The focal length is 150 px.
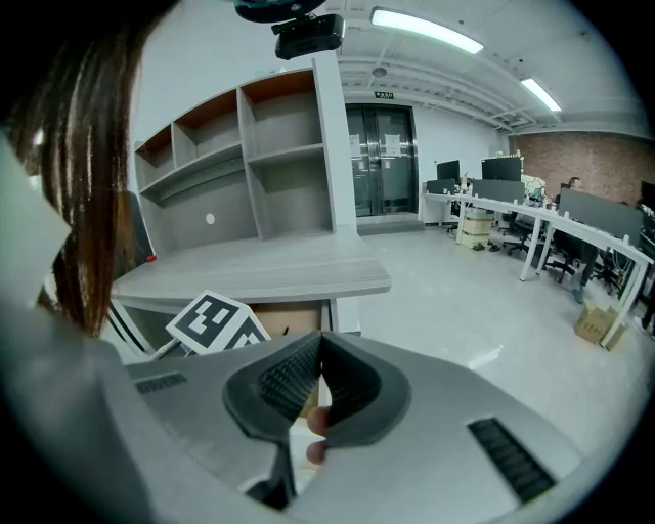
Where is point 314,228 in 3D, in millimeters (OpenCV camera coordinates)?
(-48, -111, 584)

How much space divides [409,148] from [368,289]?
3.61 meters

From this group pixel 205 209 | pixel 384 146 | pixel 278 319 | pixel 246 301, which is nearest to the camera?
pixel 246 301

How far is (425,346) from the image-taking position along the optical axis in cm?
75.0

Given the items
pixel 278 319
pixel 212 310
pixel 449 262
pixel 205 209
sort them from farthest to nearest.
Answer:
pixel 449 262, pixel 205 209, pixel 278 319, pixel 212 310

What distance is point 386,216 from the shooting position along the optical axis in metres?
3.04

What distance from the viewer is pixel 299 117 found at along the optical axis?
0.44 meters

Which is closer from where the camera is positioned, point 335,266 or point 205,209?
point 335,266

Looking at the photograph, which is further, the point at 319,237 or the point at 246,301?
the point at 319,237

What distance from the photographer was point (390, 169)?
8.987 feet

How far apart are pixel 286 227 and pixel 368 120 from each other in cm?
328.0

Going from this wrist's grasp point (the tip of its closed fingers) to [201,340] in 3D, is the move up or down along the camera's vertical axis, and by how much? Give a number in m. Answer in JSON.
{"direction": "down", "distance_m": 0.019}

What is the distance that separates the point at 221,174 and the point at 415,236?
2.84m

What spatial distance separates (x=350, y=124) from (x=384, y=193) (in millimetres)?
1569

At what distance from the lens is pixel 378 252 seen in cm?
210.7

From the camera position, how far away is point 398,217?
2999 millimetres

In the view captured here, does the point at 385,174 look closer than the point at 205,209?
No

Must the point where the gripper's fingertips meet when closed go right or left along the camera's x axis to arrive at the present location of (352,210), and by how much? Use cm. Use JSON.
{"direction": "right", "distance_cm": 10.6}

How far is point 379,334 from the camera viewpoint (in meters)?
0.90

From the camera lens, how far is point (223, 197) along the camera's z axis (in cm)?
54.9

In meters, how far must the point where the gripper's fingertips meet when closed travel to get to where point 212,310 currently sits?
0.11

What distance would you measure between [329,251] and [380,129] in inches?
134.85

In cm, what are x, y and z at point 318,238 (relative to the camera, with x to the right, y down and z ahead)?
(-2.4, -5.4, 44.6)

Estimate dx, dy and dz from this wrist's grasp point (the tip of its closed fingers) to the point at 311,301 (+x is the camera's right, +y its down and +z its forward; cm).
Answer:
(-3.0, 5.1, 24.7)

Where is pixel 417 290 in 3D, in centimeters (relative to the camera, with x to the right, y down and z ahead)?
(79.6, 29.1, 123.3)

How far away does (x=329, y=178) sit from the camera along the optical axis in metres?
0.43

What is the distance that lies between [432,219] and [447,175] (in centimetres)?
109.0
